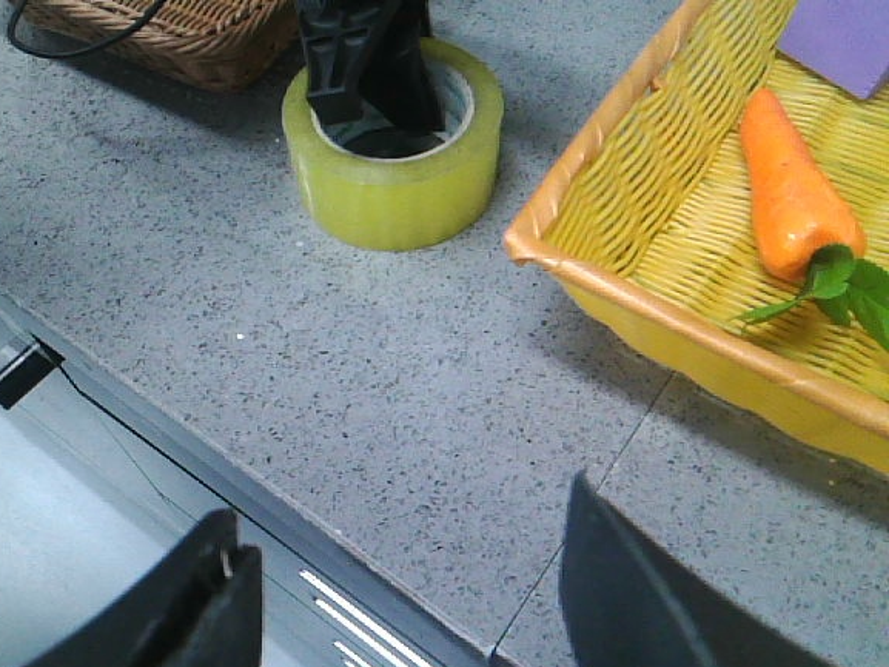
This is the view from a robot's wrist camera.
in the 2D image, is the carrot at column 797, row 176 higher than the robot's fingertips yes
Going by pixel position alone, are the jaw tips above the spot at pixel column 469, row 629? yes
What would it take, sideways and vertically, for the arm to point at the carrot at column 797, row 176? 0.177 m right, 0.024 m up
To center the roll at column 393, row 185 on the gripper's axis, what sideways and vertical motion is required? 0.004 m left, 0.019 m up
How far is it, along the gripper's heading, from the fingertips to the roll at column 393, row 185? approx. 0.264 m
